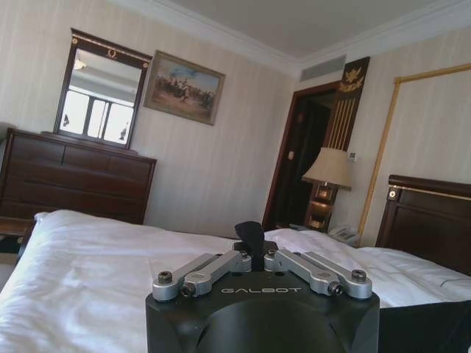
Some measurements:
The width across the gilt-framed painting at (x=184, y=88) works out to 0.79 m.
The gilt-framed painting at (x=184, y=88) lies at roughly 3.18 m from the camera.
